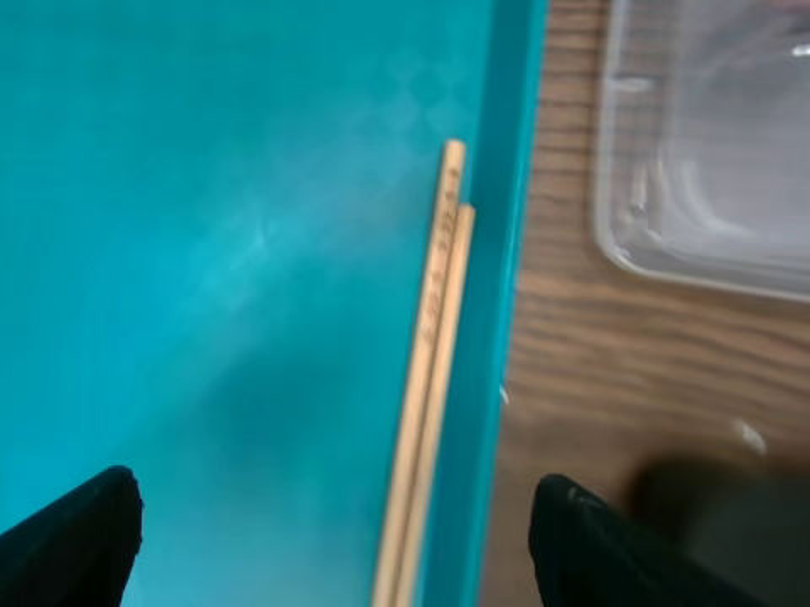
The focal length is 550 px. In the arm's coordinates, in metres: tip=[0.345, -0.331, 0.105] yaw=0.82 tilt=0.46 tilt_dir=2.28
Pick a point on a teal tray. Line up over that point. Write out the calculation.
Teal tray: pixel (118, 177)
Spot straight below the gripper: (319, 395)
Offset right in the image ~ -0.075 m
Offset up in the image ~ 0.079 m
Image right, in the arm's axes = (cos(yaw), sin(yaw)) = (cos(0.82), sin(0.82)) = (0.682, 0.731)
Image up, in the arm's axes = (-sin(yaw), cos(yaw)) = (-0.731, 0.682)
Move = offset right * image right + offset up * image up = -0.075 * (0.682, 0.731) + 0.079 * (-0.731, 0.682) = (-0.109, -0.001) m
Target = tip + move = (0.345, -0.331) + (-0.109, -0.001) = (0.236, -0.332) m
Distance to move = sqrt((-0.109)**2 + (-0.001)**2) = 0.109 m
Already lined up (within 0.02 m)? 0.109 >= 0.02, so no
